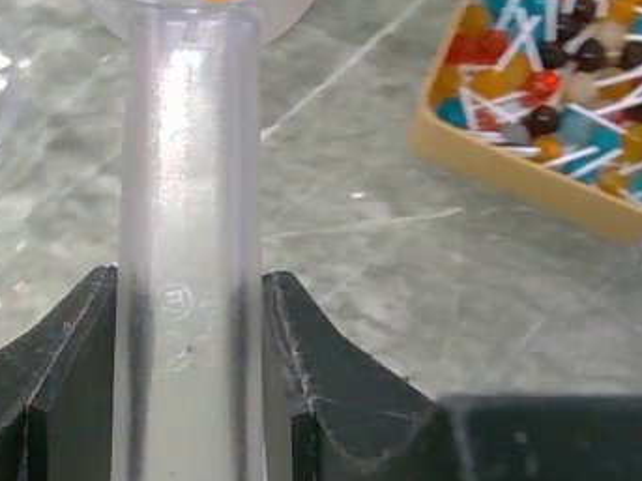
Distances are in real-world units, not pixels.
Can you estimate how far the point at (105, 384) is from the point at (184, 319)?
The distance is about 0.020 m.
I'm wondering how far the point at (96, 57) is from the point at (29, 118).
Looks like 0.043 m.
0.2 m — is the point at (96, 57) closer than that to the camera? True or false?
False.
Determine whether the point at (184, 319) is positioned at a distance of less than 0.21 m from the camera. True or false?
True.
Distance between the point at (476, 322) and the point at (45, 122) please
I'd say 0.215 m.
